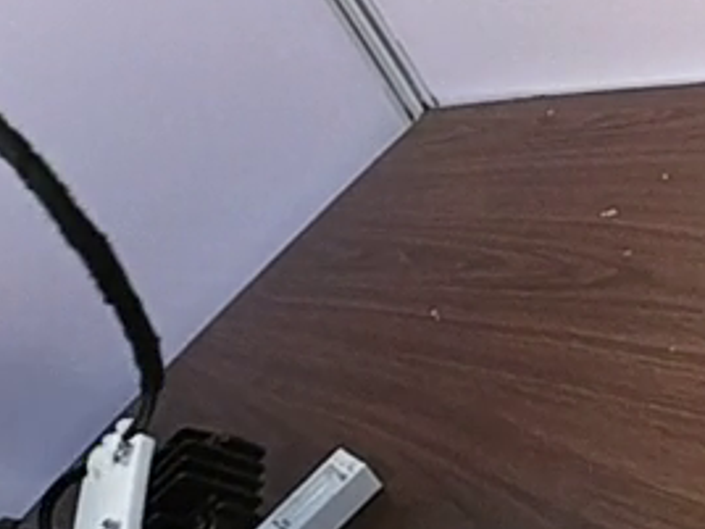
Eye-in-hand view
Quick one: depth of the spot at (309, 311)? Use inches. A rough figure will do.
Answer:
29 inches
i need the depth for the spot at (330, 140)
Use inches. A rough figure will do.
Answer:
38 inches
Could you estimate how far the spot at (190, 103) is from the camera? Use inches. A rough figure will do.
Answer:
34 inches
Can you tell if the spot at (635, 435) is closer to the camera than the spot at (430, 372)? Write 1 for yes and 0 for no.
Answer:
1
